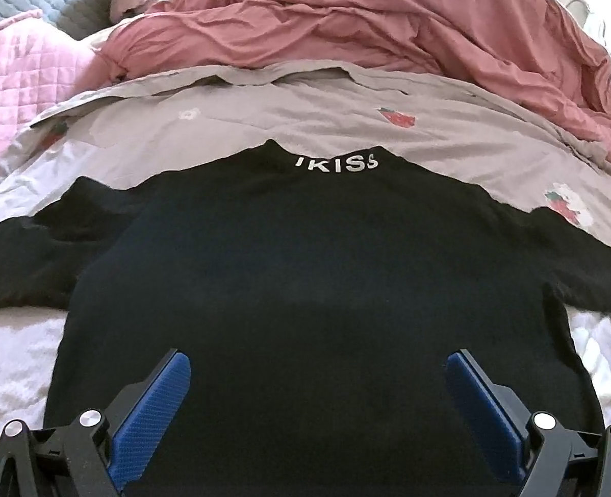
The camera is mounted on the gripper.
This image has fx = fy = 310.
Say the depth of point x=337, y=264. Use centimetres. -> 24.6 centimetres
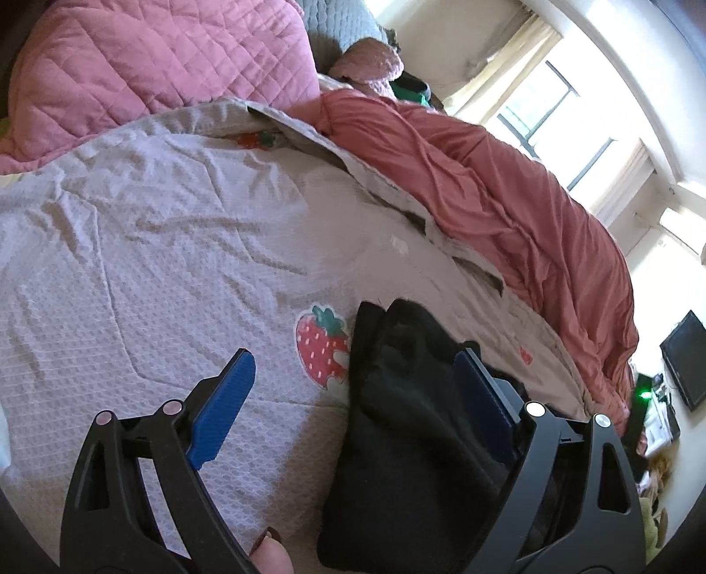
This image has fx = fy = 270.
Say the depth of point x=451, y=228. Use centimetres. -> 50.5 centimetres
